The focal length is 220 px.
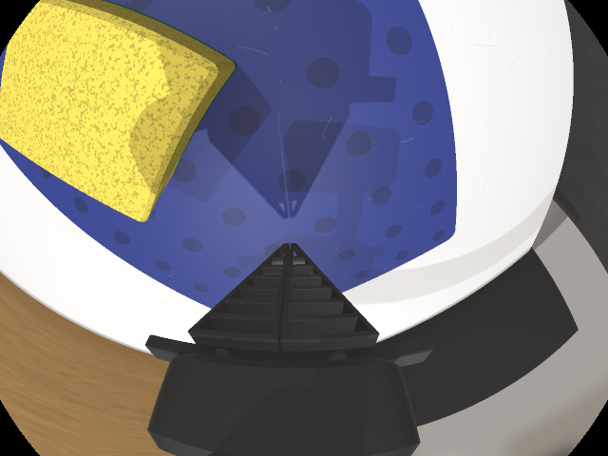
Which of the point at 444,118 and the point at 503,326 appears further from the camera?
the point at 503,326

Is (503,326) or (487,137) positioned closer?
(487,137)

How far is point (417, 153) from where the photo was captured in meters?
0.109

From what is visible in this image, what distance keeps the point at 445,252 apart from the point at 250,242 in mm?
196

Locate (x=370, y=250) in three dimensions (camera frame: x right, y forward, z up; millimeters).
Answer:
(53, 167, -18)

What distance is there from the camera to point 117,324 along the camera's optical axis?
0.739 feet

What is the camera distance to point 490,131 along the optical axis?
0.101m

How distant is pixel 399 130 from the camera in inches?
3.87

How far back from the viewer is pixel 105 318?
0.211 m

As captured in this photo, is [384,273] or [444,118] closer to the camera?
[444,118]

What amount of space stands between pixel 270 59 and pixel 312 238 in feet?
0.361

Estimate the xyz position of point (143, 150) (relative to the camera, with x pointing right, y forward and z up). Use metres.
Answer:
(-0.046, 0.048, 0.022)

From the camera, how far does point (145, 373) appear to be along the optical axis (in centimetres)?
31.9

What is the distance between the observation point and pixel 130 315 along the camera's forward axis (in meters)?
0.205

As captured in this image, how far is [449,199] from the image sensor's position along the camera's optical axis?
14.1 cm

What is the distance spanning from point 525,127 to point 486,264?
24.9 centimetres

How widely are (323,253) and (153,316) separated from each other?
226 millimetres
